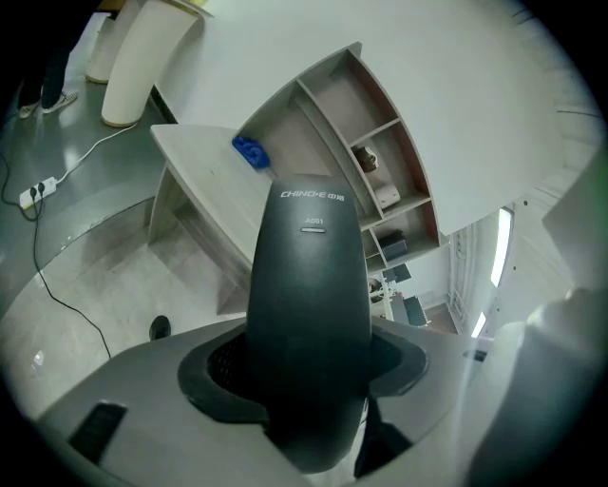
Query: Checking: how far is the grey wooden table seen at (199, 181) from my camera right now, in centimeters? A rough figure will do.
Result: 30 centimeters
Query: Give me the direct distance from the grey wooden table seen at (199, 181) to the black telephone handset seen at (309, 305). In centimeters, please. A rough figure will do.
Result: 40 centimeters
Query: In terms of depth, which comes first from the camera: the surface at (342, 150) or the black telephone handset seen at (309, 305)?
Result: The black telephone handset seen at (309, 305)
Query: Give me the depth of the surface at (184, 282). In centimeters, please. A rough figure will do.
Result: 72 centimeters
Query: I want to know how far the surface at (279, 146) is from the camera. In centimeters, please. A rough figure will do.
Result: 59 centimeters
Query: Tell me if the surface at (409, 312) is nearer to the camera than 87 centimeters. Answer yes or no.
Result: No
